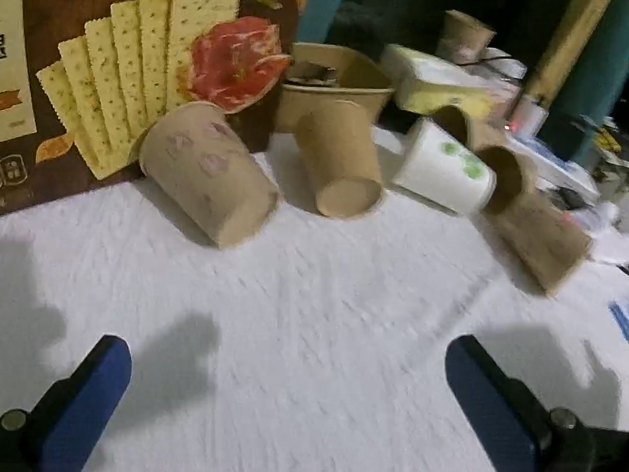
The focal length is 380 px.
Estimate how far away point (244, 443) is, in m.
0.18
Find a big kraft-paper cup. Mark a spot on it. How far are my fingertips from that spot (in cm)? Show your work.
Where the fingertips would meet: pixel (285, 327), depth ≈ 13.1 cm
Big kraft-paper cup: pixel (191, 153), depth ≈ 23.5 cm
Forward = object depth − fingertip depth = 23.5 − 13.1 = 10.4 cm
Right of the fingertips ≈ -6.2 cm
Down from the fingertips ≈ -8.4 cm
Total distance = √(forward² + right² + down²) = √(10.4² + (-6.2)² + (-8.4)²) = 14.7 cm
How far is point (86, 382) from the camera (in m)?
0.08
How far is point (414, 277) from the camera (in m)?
0.28
